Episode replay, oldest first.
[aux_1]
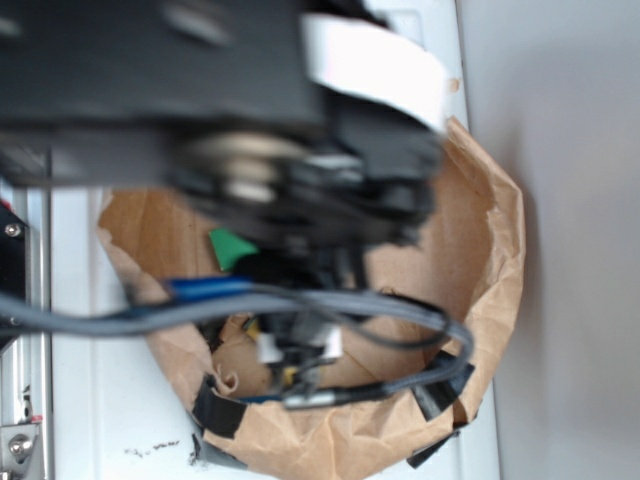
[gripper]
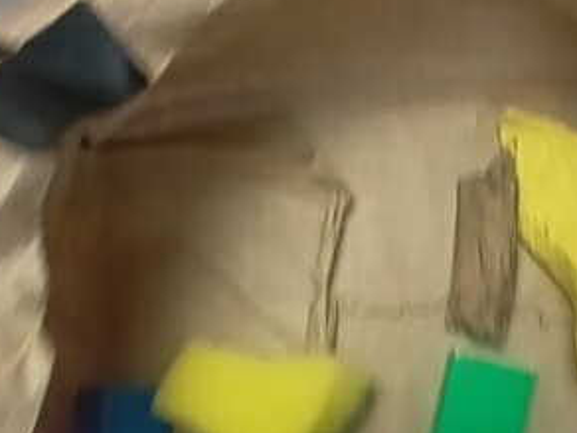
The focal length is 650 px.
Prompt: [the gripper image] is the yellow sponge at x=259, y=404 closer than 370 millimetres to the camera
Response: yes

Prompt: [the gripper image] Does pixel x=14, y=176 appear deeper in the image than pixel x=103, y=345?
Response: no

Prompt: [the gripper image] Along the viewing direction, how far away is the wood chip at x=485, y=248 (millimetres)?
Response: 217

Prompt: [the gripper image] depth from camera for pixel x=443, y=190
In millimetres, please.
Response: 235

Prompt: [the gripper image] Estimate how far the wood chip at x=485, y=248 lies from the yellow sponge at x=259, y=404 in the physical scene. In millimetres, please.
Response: 91

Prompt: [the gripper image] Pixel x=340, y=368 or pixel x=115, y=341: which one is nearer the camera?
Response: pixel x=340, y=368

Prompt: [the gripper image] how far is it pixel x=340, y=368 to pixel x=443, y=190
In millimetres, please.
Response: 79

